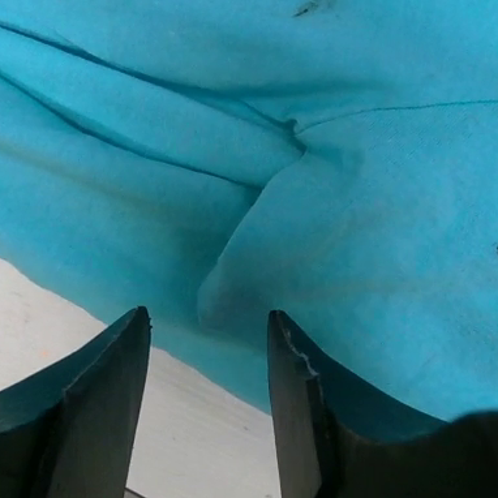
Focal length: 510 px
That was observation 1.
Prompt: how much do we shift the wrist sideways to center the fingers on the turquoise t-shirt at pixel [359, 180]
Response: That's 40 millimetres to the right.

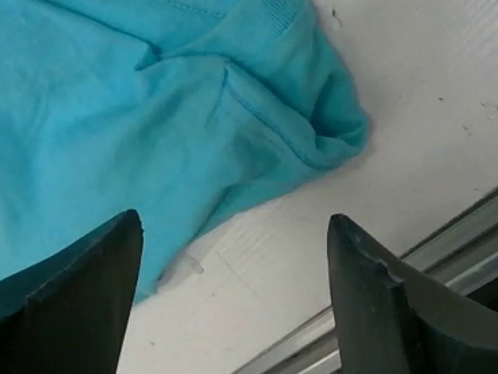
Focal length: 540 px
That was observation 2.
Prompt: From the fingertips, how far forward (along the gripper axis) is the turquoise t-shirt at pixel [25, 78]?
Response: About 84 millimetres along the axis.

